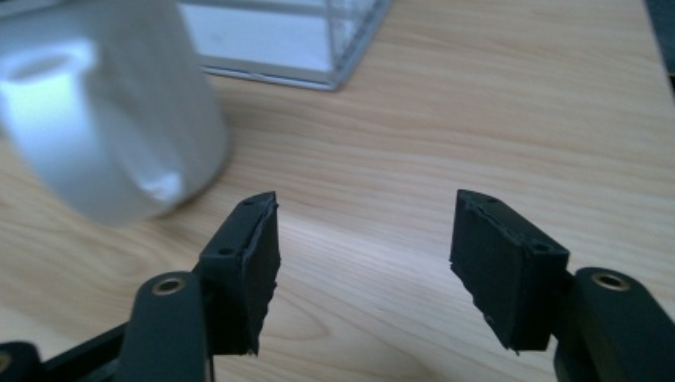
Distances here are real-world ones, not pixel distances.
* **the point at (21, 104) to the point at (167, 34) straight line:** 58 millimeters.
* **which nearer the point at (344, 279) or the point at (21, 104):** The point at (21, 104).
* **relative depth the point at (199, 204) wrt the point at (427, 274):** 32 millimeters.
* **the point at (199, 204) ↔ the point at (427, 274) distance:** 118 millimeters.
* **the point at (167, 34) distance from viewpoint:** 133 millimeters.
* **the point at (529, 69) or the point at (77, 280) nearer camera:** The point at (77, 280).
